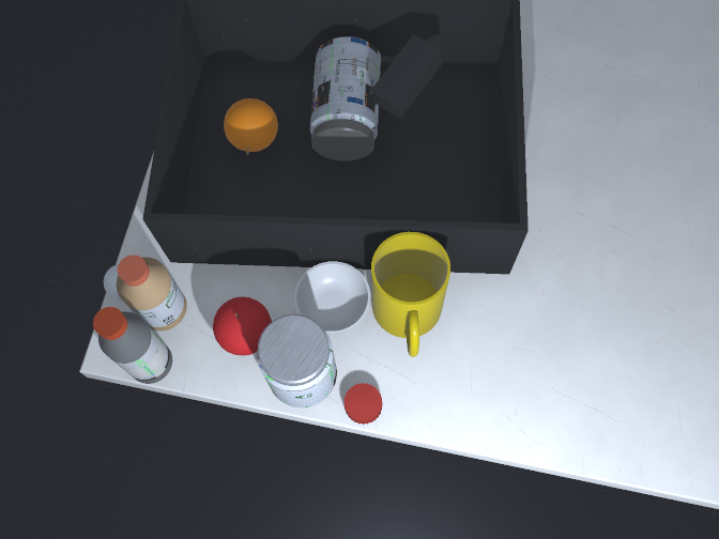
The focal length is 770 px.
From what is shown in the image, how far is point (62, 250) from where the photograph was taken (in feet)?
6.427

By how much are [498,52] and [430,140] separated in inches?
5.70

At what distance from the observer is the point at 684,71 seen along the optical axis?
3.282ft

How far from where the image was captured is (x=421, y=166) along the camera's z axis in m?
0.955

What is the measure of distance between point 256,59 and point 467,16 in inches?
11.02

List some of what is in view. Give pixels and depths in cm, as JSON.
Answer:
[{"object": "bottle", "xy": [133, 344], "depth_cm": 76.0}, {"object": "mug", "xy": [409, 279], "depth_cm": 89.9}, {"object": "jar", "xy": [345, 98], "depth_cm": 89.9}]

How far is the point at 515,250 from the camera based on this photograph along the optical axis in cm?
84.0

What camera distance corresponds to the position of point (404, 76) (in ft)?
2.908

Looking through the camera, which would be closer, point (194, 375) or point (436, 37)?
point (194, 375)

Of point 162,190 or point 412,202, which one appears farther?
point 412,202

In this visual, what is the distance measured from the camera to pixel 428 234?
0.811 m

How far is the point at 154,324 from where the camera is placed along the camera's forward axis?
0.863 metres

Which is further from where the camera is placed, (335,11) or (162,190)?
(335,11)

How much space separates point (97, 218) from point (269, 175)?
1183mm

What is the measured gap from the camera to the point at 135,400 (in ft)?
5.935

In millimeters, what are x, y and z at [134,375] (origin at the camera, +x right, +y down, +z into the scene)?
(-246, 116, 832)

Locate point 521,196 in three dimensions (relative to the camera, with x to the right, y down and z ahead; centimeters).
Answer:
(16.6, -7.5, 80.7)

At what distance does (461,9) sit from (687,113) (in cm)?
31.1
